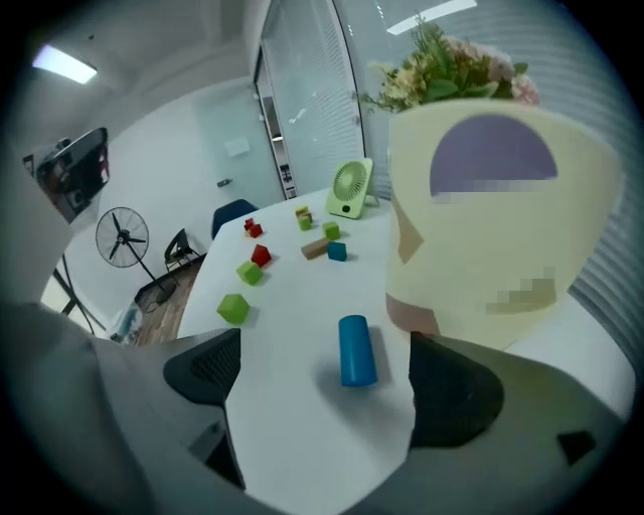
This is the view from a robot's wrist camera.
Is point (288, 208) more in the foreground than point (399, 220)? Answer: no
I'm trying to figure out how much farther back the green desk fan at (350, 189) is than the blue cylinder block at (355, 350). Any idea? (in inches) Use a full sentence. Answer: From the camera, the green desk fan at (350, 189) is more distant than the blue cylinder block at (355, 350) by 10.6 in.
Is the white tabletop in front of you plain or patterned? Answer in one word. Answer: Plain
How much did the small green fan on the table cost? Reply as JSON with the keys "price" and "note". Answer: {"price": null, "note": "I can't tell the fan's price from the photo."}
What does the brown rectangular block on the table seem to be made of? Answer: It seems to be made of wood.
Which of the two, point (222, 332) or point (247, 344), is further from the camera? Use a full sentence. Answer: Of point (222, 332) and point (247, 344), the camera is farther from point (247, 344).
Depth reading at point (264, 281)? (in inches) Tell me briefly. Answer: The scene depth at point (264, 281) is 9.9 in.
